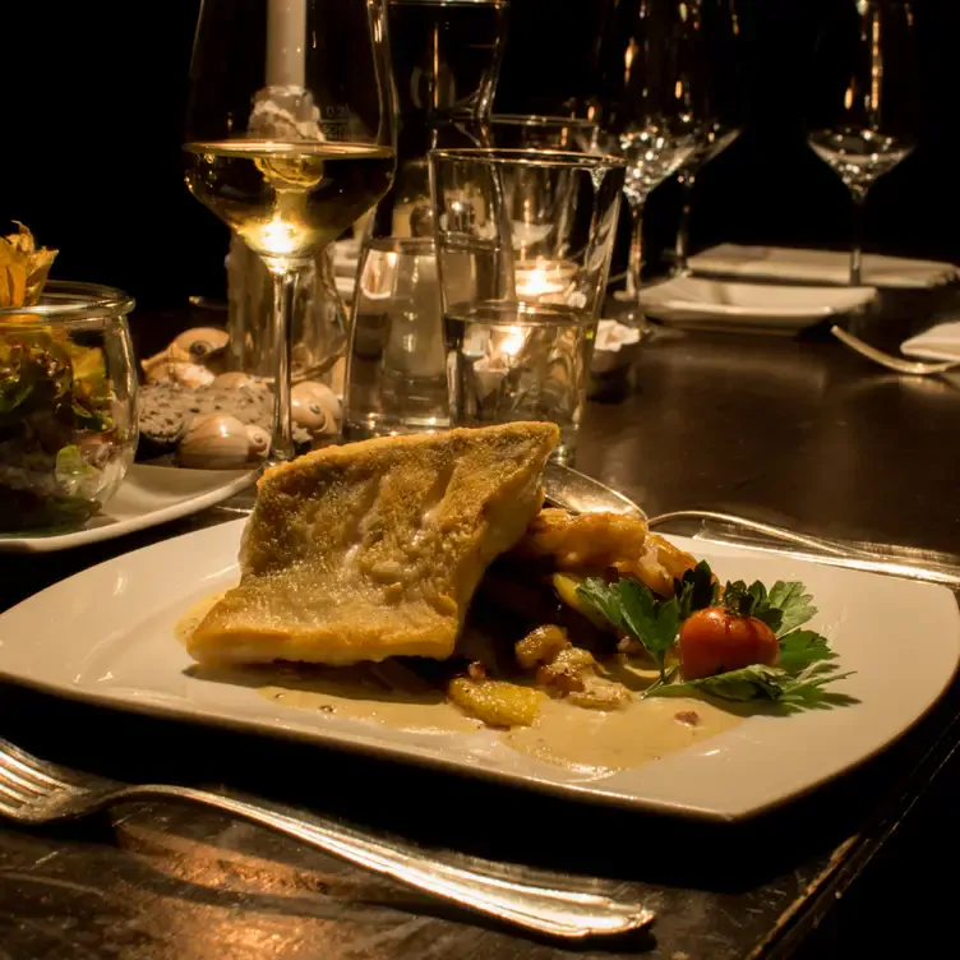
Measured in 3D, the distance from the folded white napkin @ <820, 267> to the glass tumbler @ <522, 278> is 63 centimetres.
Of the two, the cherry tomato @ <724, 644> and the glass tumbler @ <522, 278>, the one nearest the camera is the cherry tomato.
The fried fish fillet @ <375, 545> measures 7 centimetres across.
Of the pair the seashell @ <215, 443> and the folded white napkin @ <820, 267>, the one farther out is the folded white napkin.
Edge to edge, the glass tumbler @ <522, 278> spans 6 centimetres.
